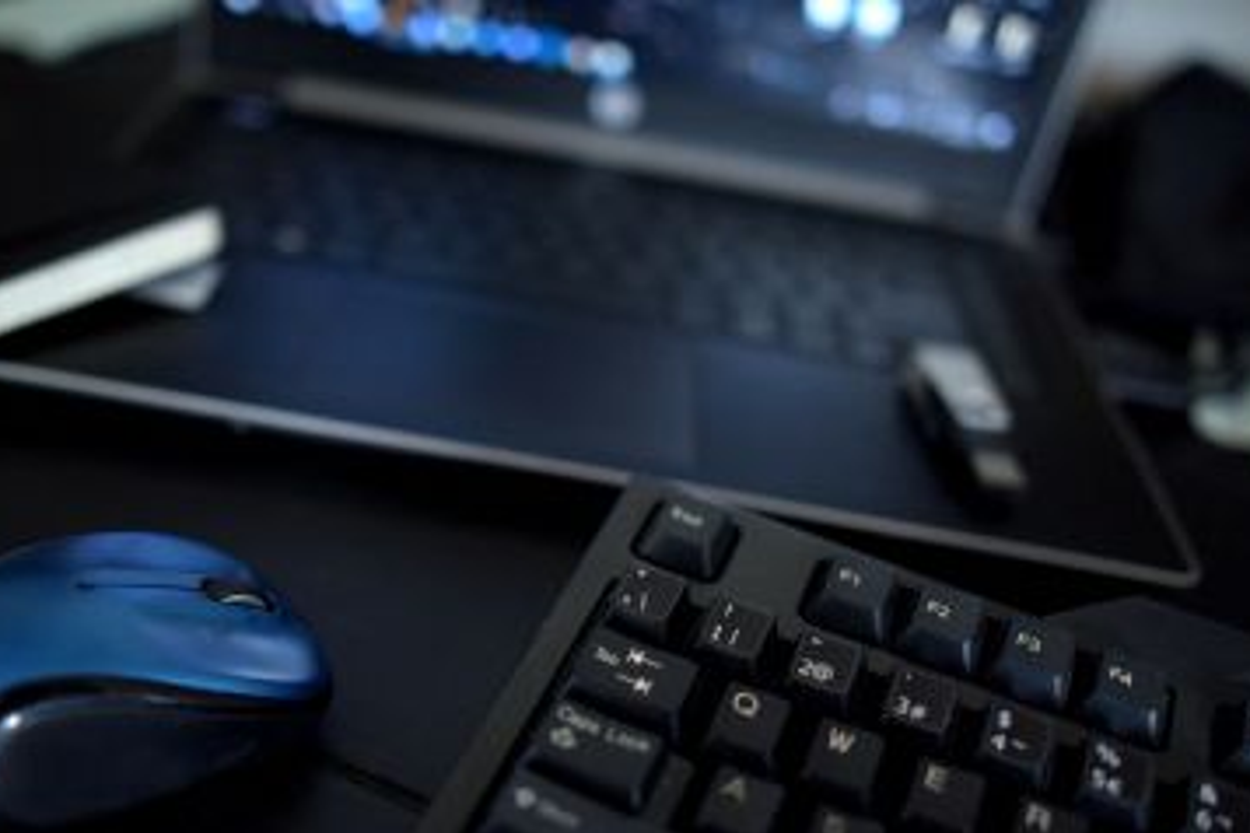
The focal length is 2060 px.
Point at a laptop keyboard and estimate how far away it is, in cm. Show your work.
Pixel: (589, 239)
Edge pixels: (218, 169), (961, 316)
Size in pixels = sqrt((961 - 218)^2 + (316 - 169)^2) = 757 px
Physical size ≈ 22.6 cm
Depth = focal length * physical size / size in pixels = 2060 * 22.6 / 757 = 61.5 cm
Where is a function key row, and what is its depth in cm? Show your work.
Pixel: (968, 645)
Edge pixels: (814, 586), (1167, 715)
Size in pixels = sqrt((1167 - 814)^2 + (715 - 586)^2) = 376 px
Physical size ≈ 7.8 cm
Depth = focal length * physical size / size in pixels = 2060 * 7.8 / 376 = 42.7 cm
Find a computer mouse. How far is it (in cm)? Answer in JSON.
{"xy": [89, 680], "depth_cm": 39.0}
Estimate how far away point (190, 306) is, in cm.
53.9
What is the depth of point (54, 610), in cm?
40.0
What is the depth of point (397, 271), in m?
0.578
